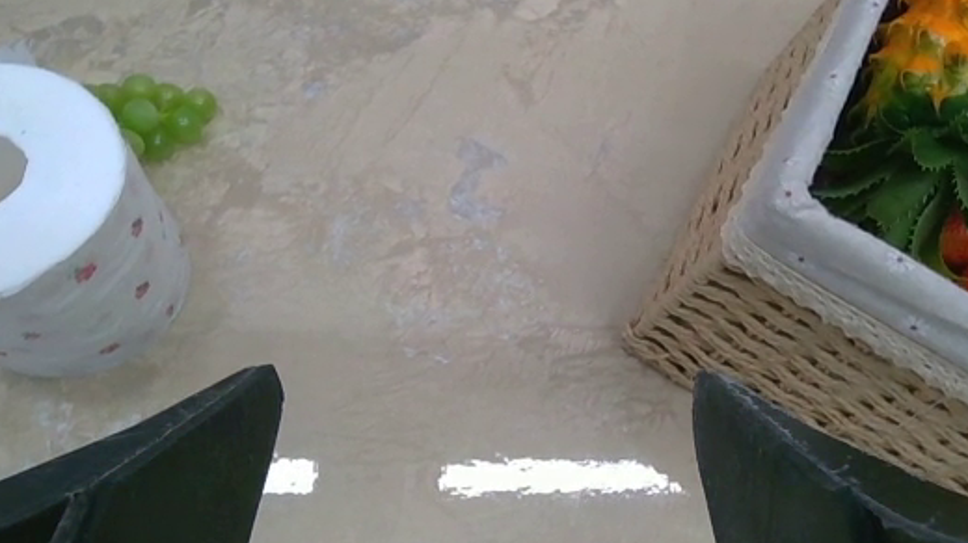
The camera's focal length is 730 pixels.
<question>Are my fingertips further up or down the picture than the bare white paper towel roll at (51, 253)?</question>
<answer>down</answer>
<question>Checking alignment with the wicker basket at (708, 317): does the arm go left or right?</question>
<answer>right</answer>
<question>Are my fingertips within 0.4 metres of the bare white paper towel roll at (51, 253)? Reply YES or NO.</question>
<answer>YES</answer>
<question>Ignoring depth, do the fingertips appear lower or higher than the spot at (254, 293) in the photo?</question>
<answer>lower</answer>
